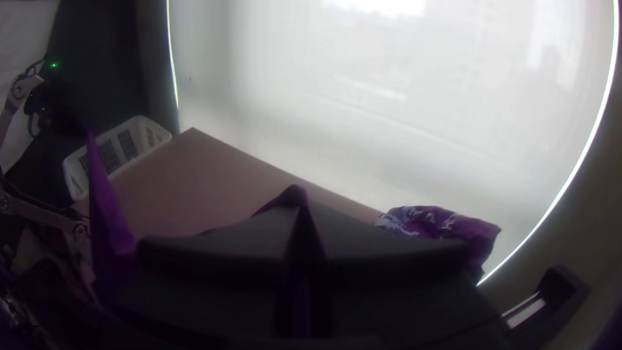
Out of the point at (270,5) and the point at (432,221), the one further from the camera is the point at (270,5).
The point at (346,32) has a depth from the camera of 580 millimeters.
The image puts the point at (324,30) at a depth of 606 millimeters.
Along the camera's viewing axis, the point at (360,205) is 719 millimeters out.
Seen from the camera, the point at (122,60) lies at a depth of 1122 millimeters.
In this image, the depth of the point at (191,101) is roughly 1115 millimeters.
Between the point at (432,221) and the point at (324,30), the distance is 601 millimeters.
